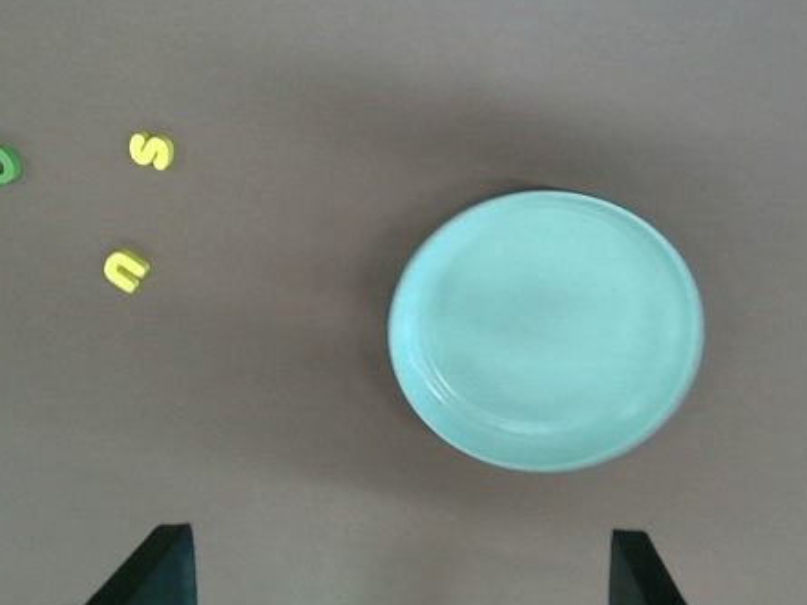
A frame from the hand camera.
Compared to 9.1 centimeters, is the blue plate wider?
yes

